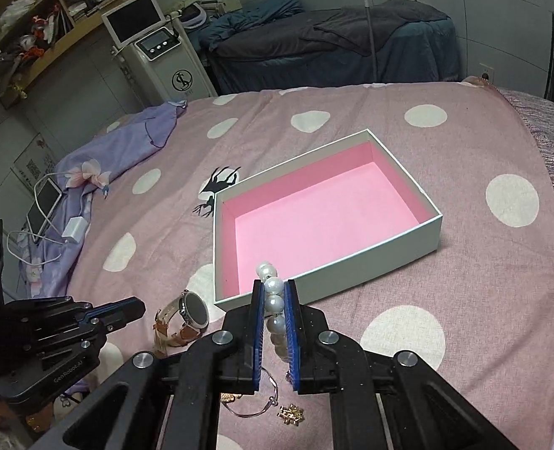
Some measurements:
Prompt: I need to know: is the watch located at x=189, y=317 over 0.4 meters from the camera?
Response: No.

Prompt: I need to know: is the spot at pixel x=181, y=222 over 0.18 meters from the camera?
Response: Yes.

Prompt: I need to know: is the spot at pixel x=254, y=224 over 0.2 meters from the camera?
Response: Yes.

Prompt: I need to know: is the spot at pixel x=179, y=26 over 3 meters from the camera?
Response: No.

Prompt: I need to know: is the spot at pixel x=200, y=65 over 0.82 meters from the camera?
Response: Yes.

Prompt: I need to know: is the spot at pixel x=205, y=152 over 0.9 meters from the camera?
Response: No.

